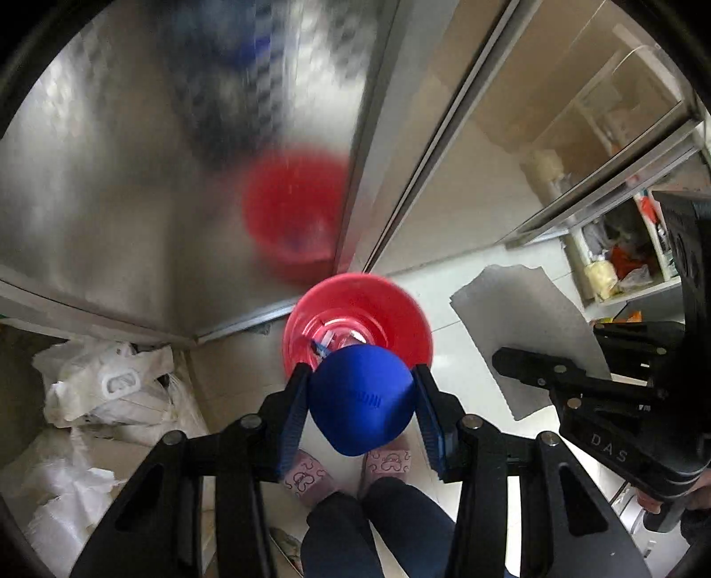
From where this photo was taken, how far away is the point at [190, 148]? In centimetres, please. Leave out the unit.

9.5

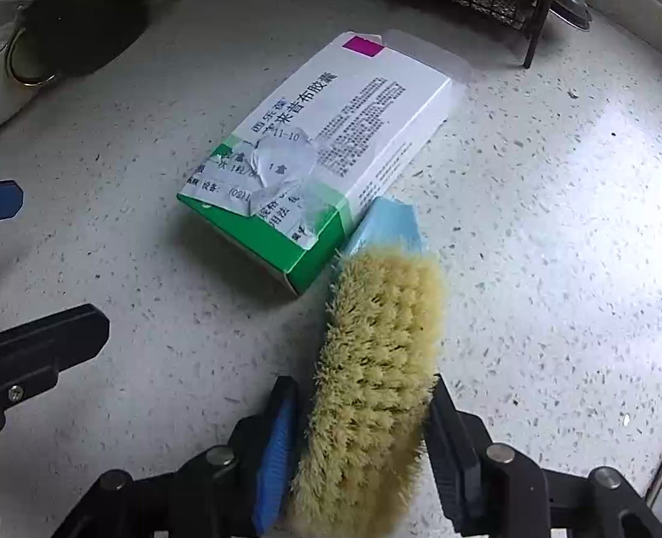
From where this photo was taken, how far away is the point at [429, 355]? In centimetres, please. Leave out the unit.

10.7

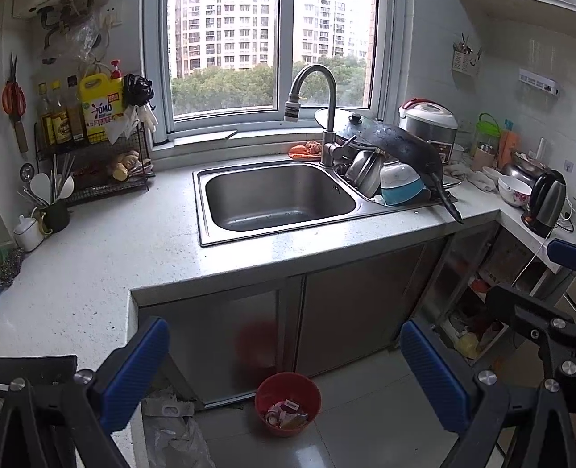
From where this photo was taken, how far away is the point at [428, 183]? In centimetres, please. Leave out the unit.

61.7

